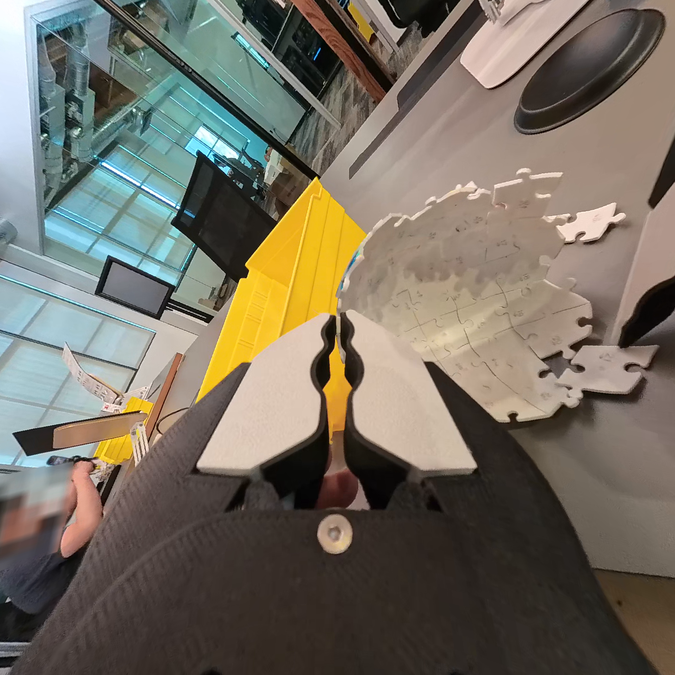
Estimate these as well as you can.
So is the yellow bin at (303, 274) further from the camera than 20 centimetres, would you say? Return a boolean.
true
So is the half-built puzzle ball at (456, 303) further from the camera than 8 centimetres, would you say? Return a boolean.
true
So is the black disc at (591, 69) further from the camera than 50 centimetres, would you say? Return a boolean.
false
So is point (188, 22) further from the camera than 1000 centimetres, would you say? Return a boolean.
false
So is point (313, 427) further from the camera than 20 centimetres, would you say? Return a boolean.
false
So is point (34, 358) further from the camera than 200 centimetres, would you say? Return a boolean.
true
